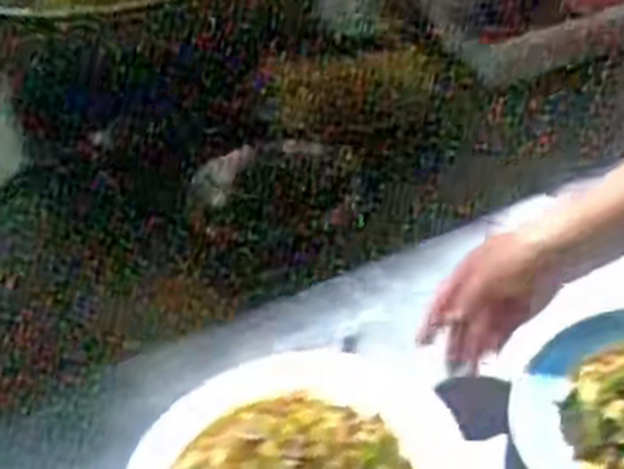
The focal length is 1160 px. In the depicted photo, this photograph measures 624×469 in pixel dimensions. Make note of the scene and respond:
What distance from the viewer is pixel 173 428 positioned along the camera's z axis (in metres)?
0.957

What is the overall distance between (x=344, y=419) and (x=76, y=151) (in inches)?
13.06

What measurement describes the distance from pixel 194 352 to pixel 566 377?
32.7cm

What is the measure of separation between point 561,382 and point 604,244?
0.452ft

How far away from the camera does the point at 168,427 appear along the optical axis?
3.145ft

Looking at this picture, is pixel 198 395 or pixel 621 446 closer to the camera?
pixel 621 446

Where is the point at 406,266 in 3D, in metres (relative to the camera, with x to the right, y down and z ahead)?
(0.088, 0.031, 1.089)

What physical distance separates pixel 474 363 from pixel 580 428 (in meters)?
0.129

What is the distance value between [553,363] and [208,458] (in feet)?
0.959

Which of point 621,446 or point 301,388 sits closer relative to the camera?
point 621,446

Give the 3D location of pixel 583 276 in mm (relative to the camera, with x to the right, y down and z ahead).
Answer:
(226, 35, 956)

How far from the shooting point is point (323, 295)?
3.527ft

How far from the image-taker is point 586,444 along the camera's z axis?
0.858 m

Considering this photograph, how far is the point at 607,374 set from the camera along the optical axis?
880 millimetres

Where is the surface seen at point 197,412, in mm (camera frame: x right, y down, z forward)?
(-93, 145, 956)

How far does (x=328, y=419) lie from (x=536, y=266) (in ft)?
0.686

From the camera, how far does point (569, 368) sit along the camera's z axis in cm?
95.5

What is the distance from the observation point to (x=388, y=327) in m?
1.027

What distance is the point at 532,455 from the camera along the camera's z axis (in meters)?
0.875

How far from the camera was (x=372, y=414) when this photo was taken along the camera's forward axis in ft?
3.092
